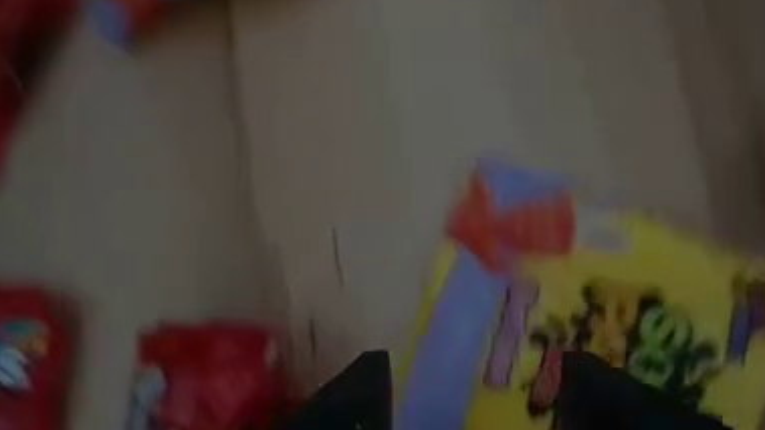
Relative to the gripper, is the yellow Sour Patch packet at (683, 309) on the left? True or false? false
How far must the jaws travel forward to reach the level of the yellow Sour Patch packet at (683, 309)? 1.3 inches
